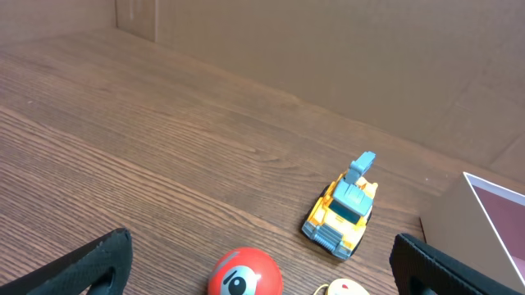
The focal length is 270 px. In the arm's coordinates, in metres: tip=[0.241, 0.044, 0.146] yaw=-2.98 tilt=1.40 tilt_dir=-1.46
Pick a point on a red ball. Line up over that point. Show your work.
Red ball: at (244, 274)
Going straight down, the gripper lands: below the image
Gap right in the image ≈ 0.015 m
Gap up in the image ≈ 0.043 m
Image right, in the arm's axes = (cos(yaw), sin(yaw)) = (cos(-2.98), sin(-2.98)) = (-0.987, -0.161)
Image up, in the arm's axes = (-sin(yaw), cos(yaw)) = (0.161, -0.987)
Move = gap right × image right + gap up × image up = 0.015 × (-0.987, -0.161) + 0.043 × (0.161, -0.987) = (-0.008, -0.045) m
New position = tip + move = (0.241, 0.044) + (-0.008, -0.045) = (0.233, -0.001) m
Distance to move = √((-0.008)² + (-0.045)²) = 0.046 m
Lined up before the move (within 0.02 m)? 0.046 ≥ 0.02, so no
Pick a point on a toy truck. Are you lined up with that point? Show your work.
Toy truck: at (344, 215)
Going straight down, the gripper lands: below the image
Gap right in the image ≈ 0.117 m
Gap up in the image ≈ 0.124 m
Image right, in the arm's axes = (cos(yaw), sin(yaw)) = (cos(-2.98), sin(-2.98)) = (-0.987, -0.161)
Image up, in the arm's axes = (-sin(yaw), cos(yaw)) = (0.161, -0.987)
Move = gap right × image right + gap up × image up = 0.117 × (-0.987, -0.161) + 0.124 × (0.161, -0.987) = (-0.096, -0.141) m
New position = tip + move = (0.241, 0.044) + (-0.096, -0.141) = (0.145, -0.097) m
Distance to move = √((-0.096)² + (-0.141)²) = 0.171 m
Lined up (within 0.02 m)? 0.171 ≥ 0.02, so no
